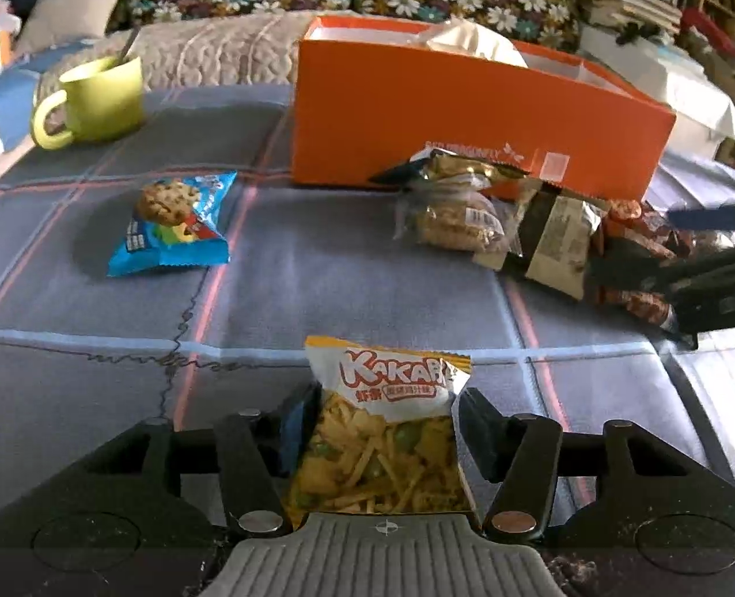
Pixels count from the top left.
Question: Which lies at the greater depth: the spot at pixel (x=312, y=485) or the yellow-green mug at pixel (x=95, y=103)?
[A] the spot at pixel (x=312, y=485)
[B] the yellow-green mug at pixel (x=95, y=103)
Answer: B

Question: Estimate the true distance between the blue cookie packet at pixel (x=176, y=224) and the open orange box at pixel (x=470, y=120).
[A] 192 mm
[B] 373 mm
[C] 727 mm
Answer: A

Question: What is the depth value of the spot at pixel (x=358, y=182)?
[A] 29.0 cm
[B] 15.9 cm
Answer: A

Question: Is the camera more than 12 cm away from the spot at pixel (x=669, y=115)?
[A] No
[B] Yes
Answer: B

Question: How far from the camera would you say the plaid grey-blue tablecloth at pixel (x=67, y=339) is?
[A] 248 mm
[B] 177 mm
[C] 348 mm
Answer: B

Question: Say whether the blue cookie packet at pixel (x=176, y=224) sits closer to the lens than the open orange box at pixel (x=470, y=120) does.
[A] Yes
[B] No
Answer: A

